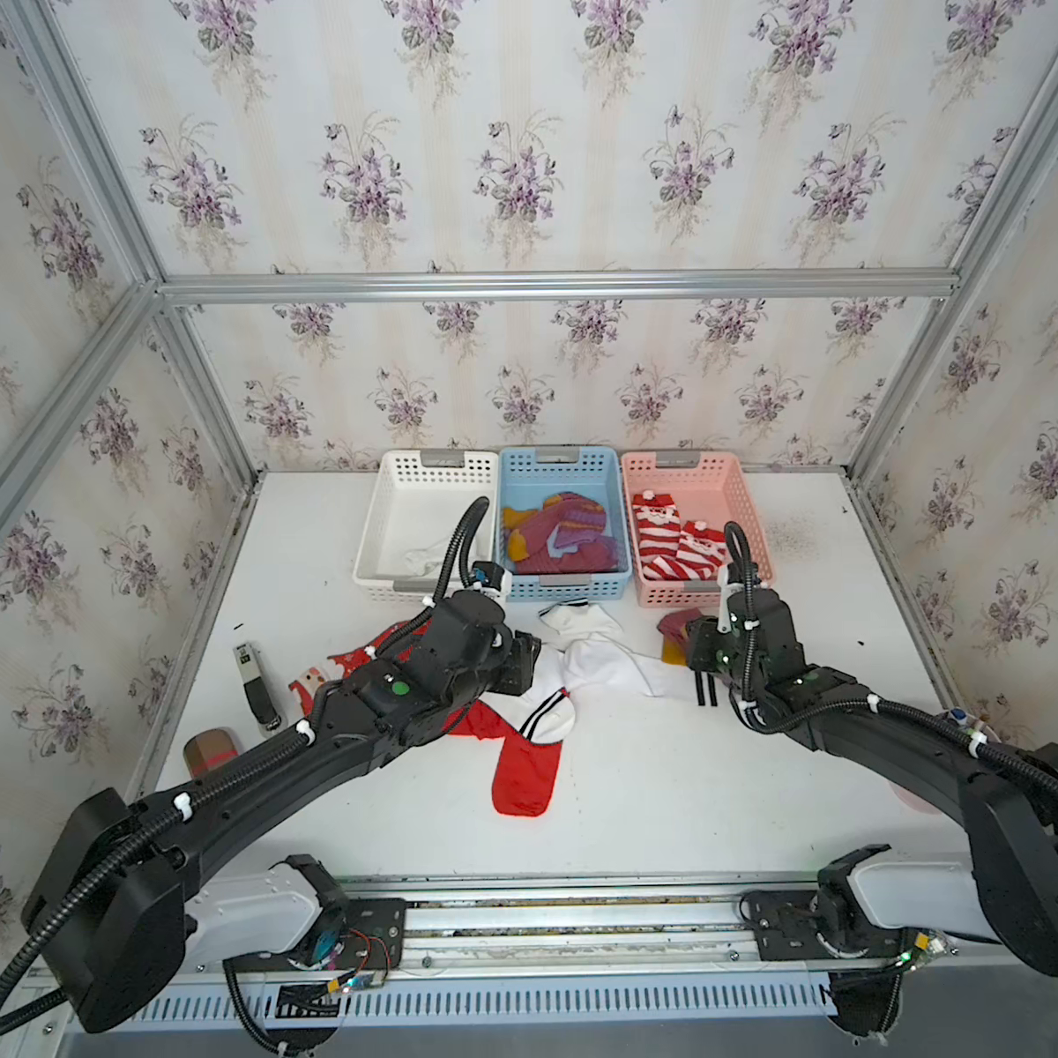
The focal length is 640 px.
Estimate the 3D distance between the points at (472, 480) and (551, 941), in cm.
72.7
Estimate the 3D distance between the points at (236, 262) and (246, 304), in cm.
7.0
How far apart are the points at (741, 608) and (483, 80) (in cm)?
71.0
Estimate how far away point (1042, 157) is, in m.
0.815
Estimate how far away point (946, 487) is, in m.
1.040
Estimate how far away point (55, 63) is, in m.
0.725
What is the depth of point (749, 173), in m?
0.883
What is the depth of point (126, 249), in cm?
88.1
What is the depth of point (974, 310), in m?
0.962
